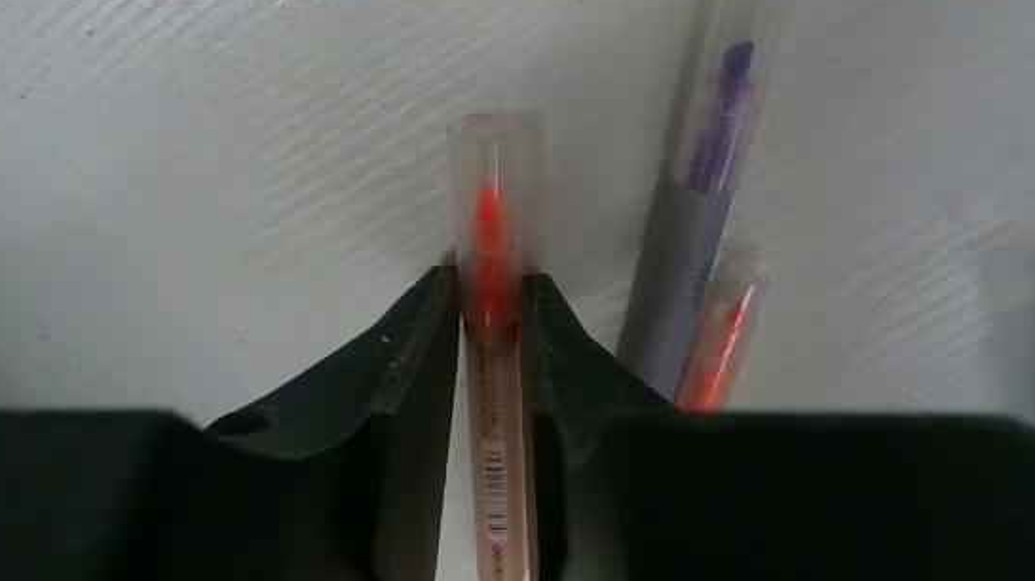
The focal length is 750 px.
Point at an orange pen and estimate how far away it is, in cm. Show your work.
Pixel: (726, 327)
Edges: (695, 329), (747, 343)
Span in the image = √((747 − 695)² + (343 − 329)²) = 54 px
Physical span ≈ 1.1 cm
Distance from the camera = focal length × physical span ÷ span in the image = 750 × 1.1 ÷ 54 = 15.3 cm
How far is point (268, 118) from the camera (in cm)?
13.4
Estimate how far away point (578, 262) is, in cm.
14.6
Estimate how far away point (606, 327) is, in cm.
15.2
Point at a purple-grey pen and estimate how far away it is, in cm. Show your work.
Pixel: (697, 185)
Edges: (667, 163), (736, 183)
Span in the image = √((736 − 667)² + (183 − 163)²) = 72 px
Physical span ≈ 1.4 cm
Distance from the camera = focal length × physical span ÷ span in the image = 750 × 1.4 ÷ 72 = 14.6 cm
